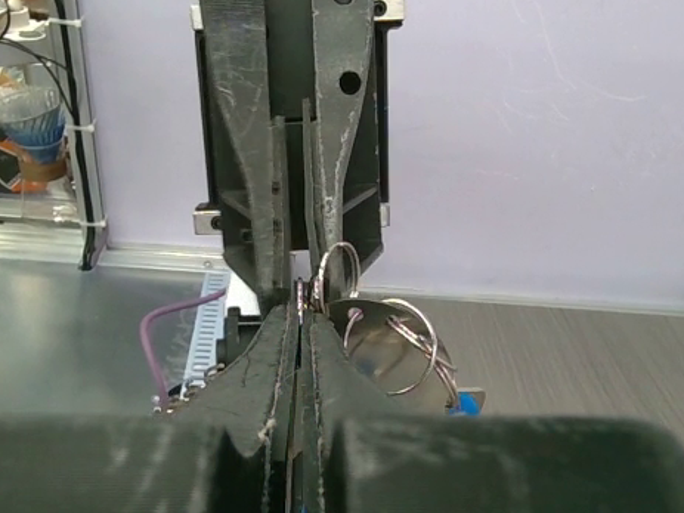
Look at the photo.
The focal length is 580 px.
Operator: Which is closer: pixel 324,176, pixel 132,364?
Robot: pixel 324,176
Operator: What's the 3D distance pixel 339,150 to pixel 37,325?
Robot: about 657 millimetres
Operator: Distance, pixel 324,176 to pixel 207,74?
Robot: about 56 millimetres
